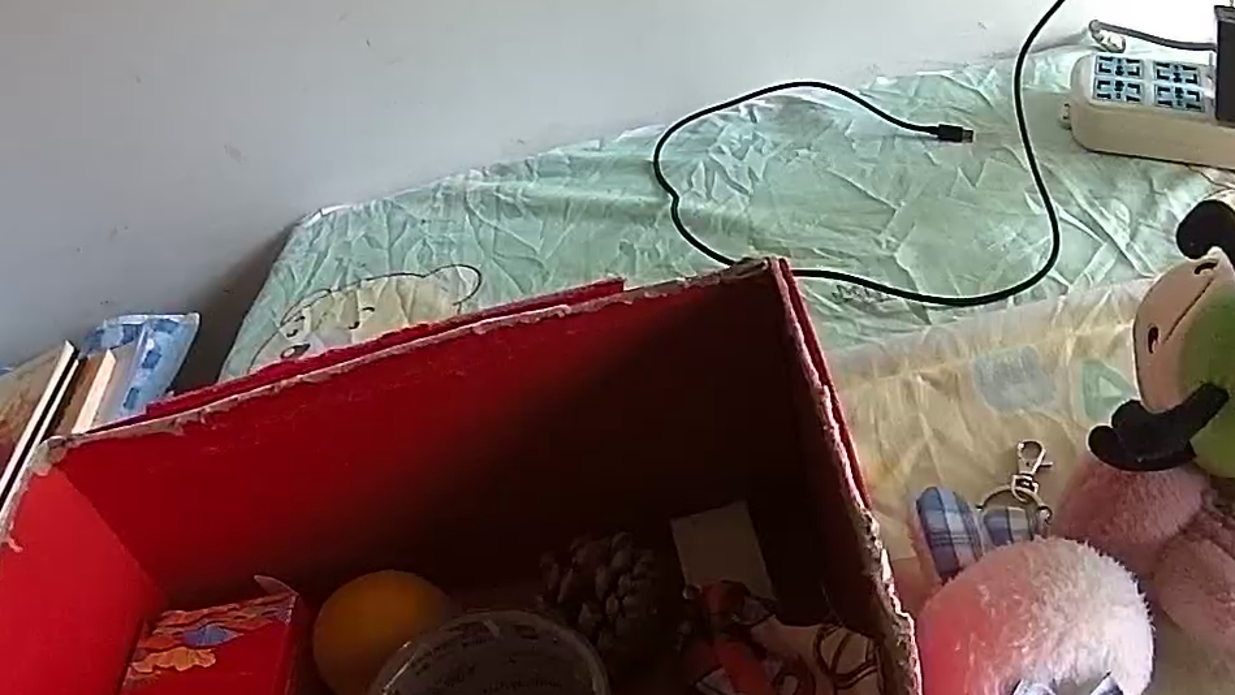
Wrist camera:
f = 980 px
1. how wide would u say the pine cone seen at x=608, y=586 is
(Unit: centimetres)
4.7 cm.
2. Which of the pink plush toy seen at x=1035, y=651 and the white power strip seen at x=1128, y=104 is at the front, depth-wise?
The pink plush toy.
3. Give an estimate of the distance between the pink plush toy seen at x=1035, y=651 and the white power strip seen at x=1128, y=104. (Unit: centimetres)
43.4 cm.
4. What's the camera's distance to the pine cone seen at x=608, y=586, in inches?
13.0 in.
